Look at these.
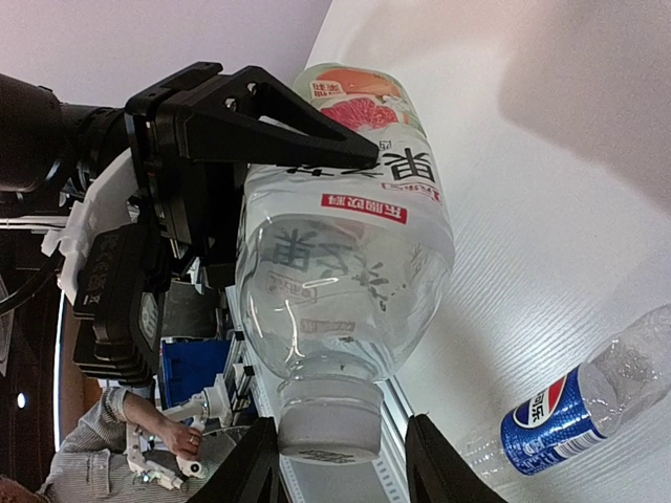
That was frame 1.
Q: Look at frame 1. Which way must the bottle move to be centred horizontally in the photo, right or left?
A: left
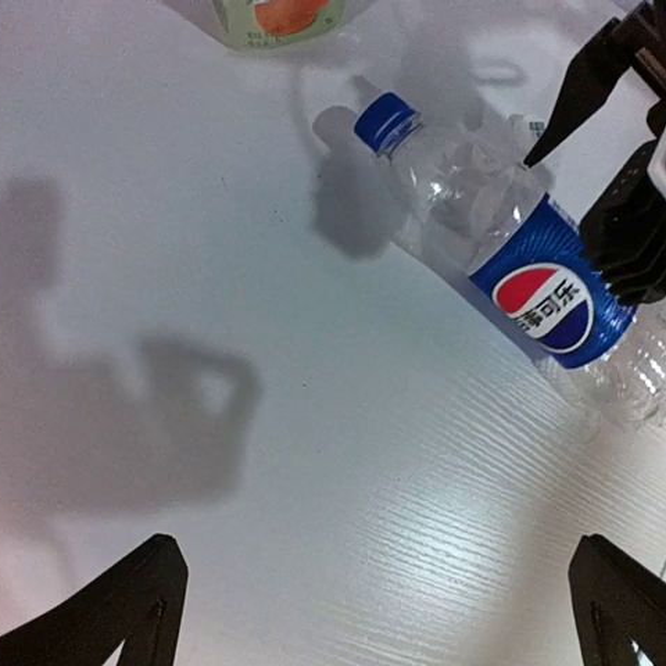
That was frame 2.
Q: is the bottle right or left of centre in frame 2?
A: right
